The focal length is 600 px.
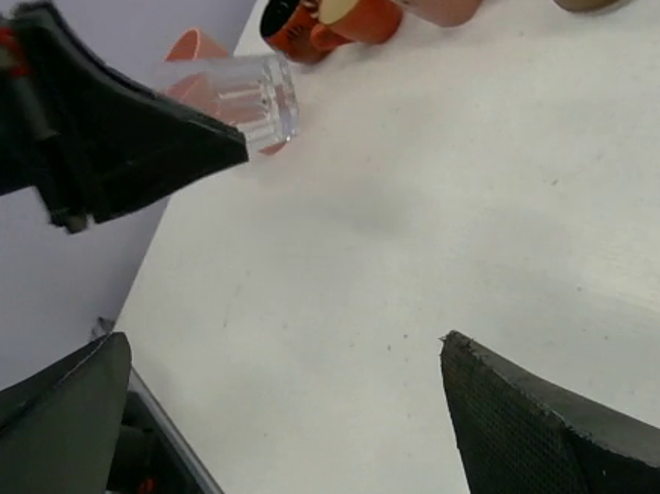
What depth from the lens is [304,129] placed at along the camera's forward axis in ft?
1.930

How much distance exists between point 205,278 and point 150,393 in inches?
5.58

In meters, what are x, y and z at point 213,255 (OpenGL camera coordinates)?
(-0.127, -0.009, -0.640)

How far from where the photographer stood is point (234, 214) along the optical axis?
63.5cm

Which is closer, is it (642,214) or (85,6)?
(642,214)

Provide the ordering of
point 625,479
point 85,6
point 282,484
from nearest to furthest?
point 625,479, point 282,484, point 85,6

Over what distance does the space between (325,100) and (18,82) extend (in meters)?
0.366

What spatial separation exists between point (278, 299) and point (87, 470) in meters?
0.412

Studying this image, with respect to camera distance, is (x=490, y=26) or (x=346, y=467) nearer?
(x=346, y=467)

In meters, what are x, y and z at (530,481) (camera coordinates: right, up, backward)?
(0.032, -0.037, -0.097)

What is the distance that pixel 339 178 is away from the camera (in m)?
0.516

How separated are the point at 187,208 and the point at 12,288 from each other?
253 mm

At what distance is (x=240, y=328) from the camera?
21.77 inches

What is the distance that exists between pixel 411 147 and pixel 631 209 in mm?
180

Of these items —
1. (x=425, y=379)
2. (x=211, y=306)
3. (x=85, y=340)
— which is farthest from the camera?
(x=85, y=340)

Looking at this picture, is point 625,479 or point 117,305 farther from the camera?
point 117,305

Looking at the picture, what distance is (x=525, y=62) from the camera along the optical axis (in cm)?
40.5

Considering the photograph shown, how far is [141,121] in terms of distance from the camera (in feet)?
0.900

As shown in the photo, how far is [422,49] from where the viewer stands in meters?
0.493

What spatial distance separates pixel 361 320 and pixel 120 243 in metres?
0.486

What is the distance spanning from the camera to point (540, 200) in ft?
1.180

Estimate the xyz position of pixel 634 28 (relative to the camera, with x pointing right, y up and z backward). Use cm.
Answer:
(17.4, 12.5, -35.2)

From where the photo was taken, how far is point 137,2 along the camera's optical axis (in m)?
0.745
